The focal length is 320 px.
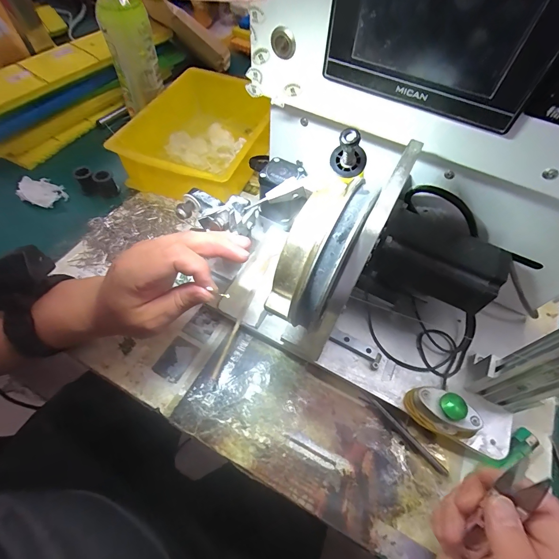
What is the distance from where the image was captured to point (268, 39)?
0.822 feet

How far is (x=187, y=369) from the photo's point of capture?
0.34 m

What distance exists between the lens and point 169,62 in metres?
0.61

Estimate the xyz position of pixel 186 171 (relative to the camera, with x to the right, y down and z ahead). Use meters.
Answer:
(-0.115, -0.132, 0.398)

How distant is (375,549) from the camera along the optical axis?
0.884 ft

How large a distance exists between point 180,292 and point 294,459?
0.19 m

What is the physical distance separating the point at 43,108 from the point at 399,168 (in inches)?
21.19

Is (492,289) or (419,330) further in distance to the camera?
(419,330)

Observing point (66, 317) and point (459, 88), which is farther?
point (66, 317)

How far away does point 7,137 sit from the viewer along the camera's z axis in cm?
47.0

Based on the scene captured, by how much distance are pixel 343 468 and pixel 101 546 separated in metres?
0.23

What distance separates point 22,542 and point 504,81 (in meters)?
0.47

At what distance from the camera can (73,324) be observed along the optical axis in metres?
0.28

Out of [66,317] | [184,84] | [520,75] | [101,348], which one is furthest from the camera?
[184,84]

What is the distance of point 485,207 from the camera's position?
30.5 centimetres

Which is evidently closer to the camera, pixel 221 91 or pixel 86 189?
pixel 86 189

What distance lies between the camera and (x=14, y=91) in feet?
1.46

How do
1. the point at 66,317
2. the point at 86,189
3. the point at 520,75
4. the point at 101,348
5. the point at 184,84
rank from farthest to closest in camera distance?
the point at 184,84 > the point at 86,189 > the point at 101,348 > the point at 66,317 > the point at 520,75

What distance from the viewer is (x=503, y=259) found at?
28.9 cm

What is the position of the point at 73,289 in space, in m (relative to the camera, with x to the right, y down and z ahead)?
(-0.189, 0.009, 0.298)

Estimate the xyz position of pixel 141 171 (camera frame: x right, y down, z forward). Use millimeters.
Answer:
(-184, -144, 431)

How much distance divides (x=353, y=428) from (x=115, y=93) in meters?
0.62

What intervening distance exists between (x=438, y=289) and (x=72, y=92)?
1.915 feet
